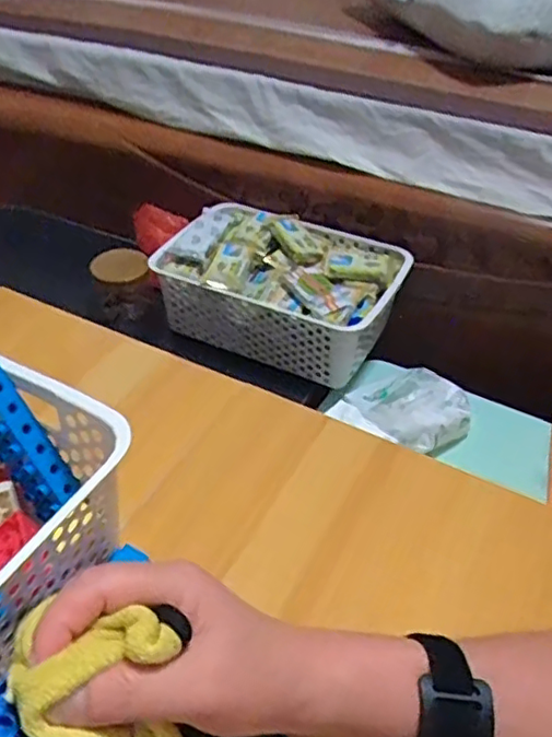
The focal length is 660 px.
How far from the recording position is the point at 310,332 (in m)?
0.808

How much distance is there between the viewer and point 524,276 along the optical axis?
0.903 meters

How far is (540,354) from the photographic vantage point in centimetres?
98.4

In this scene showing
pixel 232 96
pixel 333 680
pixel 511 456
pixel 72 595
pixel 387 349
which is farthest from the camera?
pixel 387 349

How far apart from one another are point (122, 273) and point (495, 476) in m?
0.578

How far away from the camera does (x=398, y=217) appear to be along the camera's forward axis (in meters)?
0.937

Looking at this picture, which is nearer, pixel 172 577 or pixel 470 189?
pixel 172 577

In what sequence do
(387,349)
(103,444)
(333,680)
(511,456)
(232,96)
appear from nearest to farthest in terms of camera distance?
(333,680), (103,444), (511,456), (232,96), (387,349)

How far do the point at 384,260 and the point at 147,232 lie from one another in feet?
1.336

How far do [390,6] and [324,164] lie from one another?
34.1 cm

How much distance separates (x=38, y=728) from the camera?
253 mm

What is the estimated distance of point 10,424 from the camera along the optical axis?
421mm

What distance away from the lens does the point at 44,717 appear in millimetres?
254

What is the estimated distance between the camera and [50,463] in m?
0.433

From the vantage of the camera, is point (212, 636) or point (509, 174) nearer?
point (212, 636)

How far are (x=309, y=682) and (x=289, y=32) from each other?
3.552 ft

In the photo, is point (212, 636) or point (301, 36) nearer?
point (212, 636)

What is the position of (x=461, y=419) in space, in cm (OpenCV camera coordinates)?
(22.5, 6.2, 81.1)

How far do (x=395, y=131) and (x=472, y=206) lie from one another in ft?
0.485

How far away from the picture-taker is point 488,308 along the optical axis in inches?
37.38

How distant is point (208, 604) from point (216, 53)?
978 millimetres

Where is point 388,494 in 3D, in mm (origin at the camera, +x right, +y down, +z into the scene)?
(97, 109, 578)

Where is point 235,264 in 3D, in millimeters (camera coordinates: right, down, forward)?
(-52, -135, 858)
